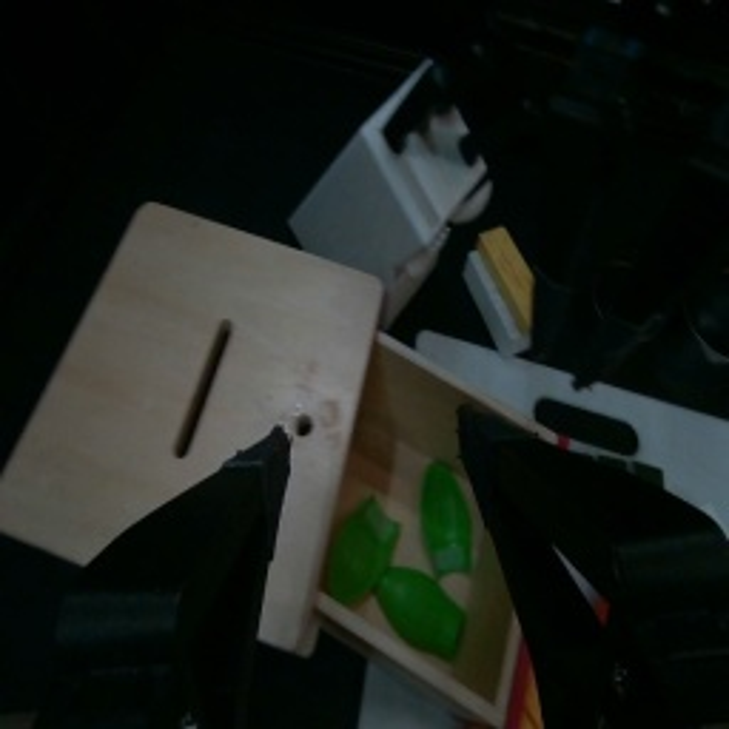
From the camera's point of view, is the drawer at x=414, y=559 or the point at x=64, y=252 farther away?
=> the point at x=64, y=252
Give me the depth of the point at x=27, y=565. Roughly is fine.
=> about 296 millimetres
Nearer to camera: the point at x=308, y=690, or the point at x=149, y=656?
=> the point at x=149, y=656
what is distance of the point at x=217, y=294 to the camera
Roughly is fine.
=> about 225 millimetres
How much distance separates the camera from the point at x=126, y=491? Roughly is fine.
=> about 184 millimetres
The point at x=64, y=252 to the drawer at x=414, y=559, how far? Roughly is fine.
=> about 346 millimetres
At what distance from the camera does the point at x=348, y=283 appear? Roughly is fine.
=> about 233 millimetres
